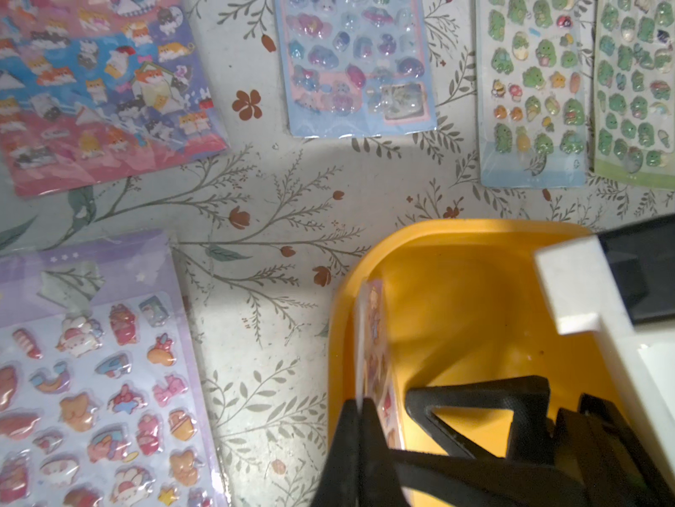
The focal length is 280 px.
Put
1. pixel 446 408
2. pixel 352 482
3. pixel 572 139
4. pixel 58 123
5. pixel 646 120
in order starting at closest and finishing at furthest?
pixel 352 482
pixel 58 123
pixel 446 408
pixel 572 139
pixel 646 120

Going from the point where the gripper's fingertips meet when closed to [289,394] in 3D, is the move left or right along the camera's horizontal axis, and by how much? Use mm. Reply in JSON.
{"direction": "left", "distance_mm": 34}

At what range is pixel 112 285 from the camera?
15.0 centimetres

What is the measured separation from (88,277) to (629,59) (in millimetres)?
407

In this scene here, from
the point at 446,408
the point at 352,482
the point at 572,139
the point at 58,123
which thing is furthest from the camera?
the point at 572,139

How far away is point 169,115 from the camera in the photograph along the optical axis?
0.155 meters

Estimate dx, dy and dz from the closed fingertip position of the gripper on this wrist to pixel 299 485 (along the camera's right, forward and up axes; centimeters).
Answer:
(-2.8, 7.2, -7.6)

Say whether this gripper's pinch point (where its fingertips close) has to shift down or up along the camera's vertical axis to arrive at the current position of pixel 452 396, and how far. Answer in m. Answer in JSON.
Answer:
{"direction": "down", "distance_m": 0.024}

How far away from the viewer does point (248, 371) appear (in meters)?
0.163

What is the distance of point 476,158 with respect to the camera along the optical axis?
19.4cm

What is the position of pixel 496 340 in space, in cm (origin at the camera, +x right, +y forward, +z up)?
(10.5, 18.0, -5.4)

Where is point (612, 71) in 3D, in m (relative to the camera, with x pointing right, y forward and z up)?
(0.226, 0.217, 0.140)

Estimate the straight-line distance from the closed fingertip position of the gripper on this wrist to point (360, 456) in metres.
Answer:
0.025

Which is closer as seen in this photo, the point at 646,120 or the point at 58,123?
the point at 58,123

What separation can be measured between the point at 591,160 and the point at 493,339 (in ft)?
0.538

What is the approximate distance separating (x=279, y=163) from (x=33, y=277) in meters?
0.127

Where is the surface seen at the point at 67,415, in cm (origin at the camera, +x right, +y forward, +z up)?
(-13.0, 14.6, -7.3)

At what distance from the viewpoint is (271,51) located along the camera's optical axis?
0.546 feet

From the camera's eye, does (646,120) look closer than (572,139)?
No

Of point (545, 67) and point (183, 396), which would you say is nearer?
point (183, 396)

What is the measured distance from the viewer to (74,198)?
0.148 metres

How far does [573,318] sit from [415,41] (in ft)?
0.582

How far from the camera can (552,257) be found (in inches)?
3.52

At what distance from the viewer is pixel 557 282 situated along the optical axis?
0.289ft

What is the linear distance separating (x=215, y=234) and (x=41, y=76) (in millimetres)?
102

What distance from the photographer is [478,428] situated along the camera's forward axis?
17.9 centimetres

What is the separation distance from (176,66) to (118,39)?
0.028 meters
